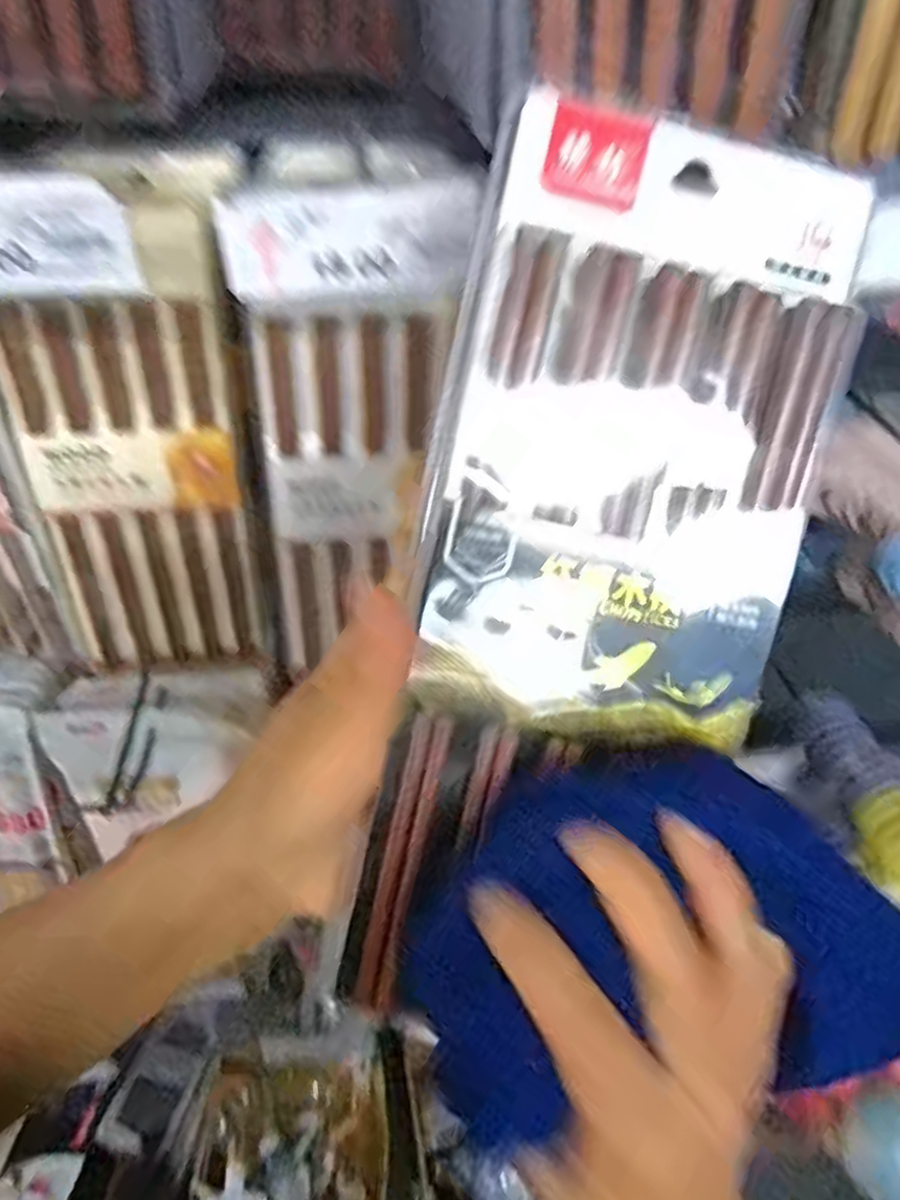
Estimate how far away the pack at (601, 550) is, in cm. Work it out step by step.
Edges: (596, 106), (382, 1011)
Real size ≈ 28.8 cm
Apparent size = √((596 - 382)² + (1011 - 106)²) = 930 px
Focal length ≈ 780 px
Distance = focal length · real size / apparent size = 780 · 28.8 / 930 = 24.2 cm
